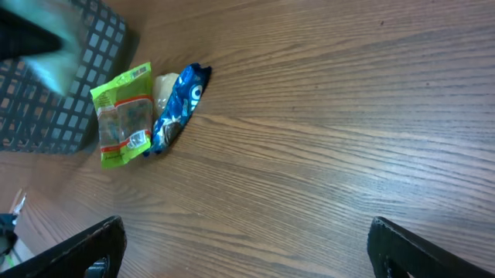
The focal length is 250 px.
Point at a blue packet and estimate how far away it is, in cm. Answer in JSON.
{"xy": [191, 82], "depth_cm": 42.9}
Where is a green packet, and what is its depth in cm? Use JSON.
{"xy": [122, 100], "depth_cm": 46.4}
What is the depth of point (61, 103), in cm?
52.6
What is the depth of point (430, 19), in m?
0.283
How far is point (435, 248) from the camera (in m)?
0.068
